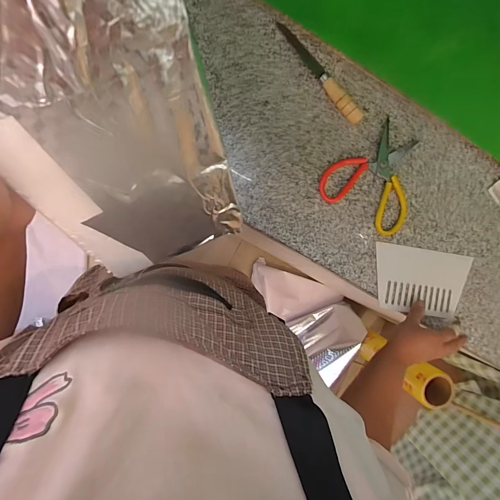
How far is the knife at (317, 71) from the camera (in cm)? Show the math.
Opposite edges: (275, 22), (361, 122)
True size across the view ≈ 22.1 cm
Size in pixels = √((361 - 275)² + (122 - 22)²) = 132 px
Focal length ≈ 320 px
Distance from the camera = focal length · true size / size in pixels = 320 · 22.1 / 132 = 53.6 cm
